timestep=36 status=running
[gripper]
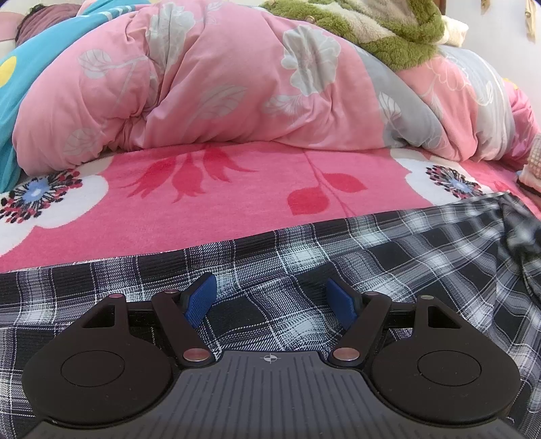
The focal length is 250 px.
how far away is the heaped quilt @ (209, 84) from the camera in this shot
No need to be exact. 0.25 metres.
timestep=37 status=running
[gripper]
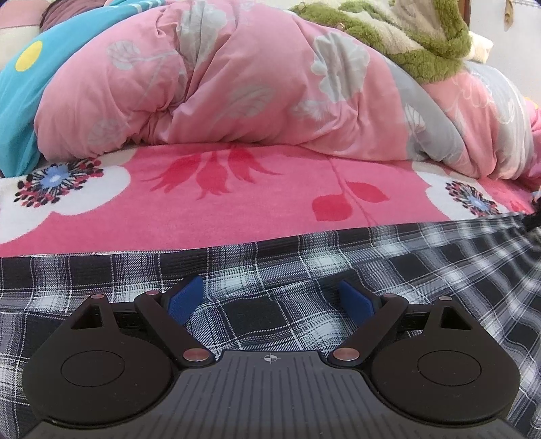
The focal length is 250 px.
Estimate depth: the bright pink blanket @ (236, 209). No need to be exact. 0.23 metres.
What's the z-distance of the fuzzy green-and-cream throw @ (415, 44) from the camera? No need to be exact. 0.27 metres.
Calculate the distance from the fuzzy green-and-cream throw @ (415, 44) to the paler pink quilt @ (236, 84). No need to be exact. 0.28 metres.
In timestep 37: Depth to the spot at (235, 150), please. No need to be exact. 0.31 metres.
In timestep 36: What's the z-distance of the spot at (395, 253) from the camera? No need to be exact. 0.18 metres.
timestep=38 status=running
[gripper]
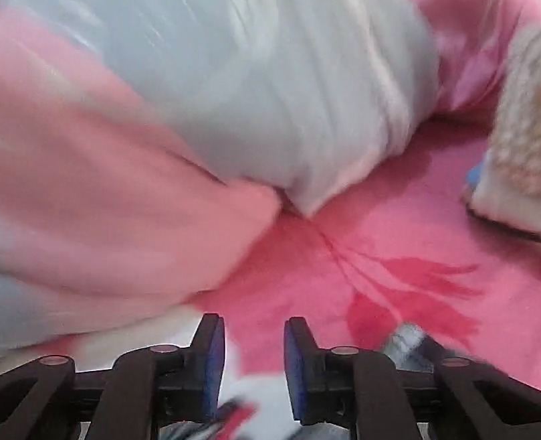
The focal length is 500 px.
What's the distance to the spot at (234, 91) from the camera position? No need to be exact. 0.26 metres.
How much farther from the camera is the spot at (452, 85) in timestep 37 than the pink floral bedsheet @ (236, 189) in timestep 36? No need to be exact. 0.04 metres.
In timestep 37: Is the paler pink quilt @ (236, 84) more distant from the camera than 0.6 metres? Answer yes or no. No.
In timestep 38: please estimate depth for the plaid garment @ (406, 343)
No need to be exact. 0.28 metres.
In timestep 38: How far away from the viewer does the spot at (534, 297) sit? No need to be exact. 0.32 metres.
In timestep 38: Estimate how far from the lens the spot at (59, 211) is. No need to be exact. 0.23 metres.
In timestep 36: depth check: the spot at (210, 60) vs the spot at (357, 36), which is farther The spot at (357, 36).
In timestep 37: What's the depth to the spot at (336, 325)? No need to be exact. 0.13 metres.
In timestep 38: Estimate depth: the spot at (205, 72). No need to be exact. 0.24 metres.
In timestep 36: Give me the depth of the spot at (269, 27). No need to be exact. 0.27 metres.
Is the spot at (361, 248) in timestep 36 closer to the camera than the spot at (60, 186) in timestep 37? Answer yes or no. Yes.
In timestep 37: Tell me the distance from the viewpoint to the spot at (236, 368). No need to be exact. 0.06 metres.
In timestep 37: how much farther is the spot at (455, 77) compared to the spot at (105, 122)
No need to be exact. 0.06 metres.
